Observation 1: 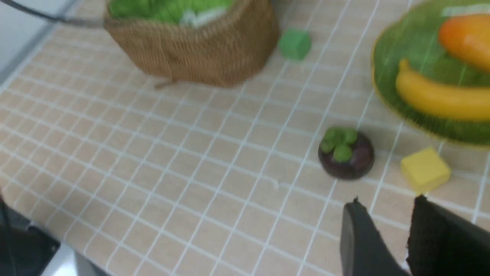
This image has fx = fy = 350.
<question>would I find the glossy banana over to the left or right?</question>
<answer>right</answer>
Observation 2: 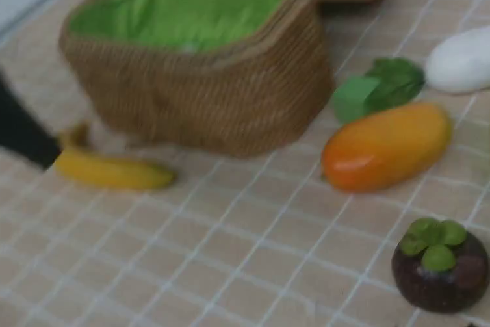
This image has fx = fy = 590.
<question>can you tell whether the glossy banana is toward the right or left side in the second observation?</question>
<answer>left</answer>
